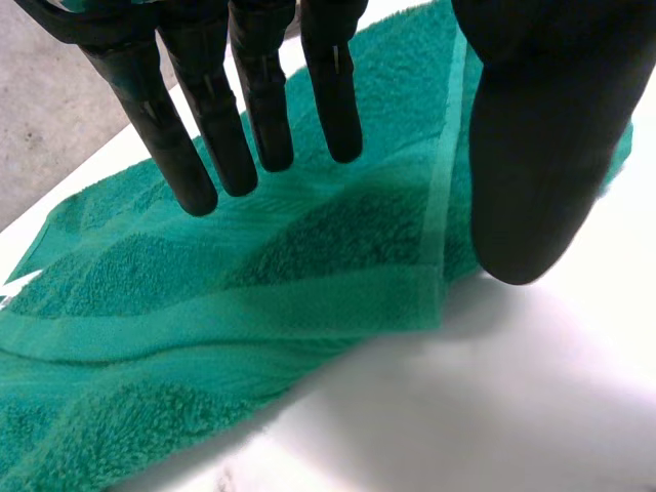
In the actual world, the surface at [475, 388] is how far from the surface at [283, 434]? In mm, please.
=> 96 millimeters.
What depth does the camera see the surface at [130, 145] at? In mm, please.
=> 580 millimeters.
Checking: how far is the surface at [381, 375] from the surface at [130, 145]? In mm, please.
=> 535 millimeters.
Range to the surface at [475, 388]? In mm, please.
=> 187 millimeters.
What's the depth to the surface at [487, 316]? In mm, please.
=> 206 millimeters.
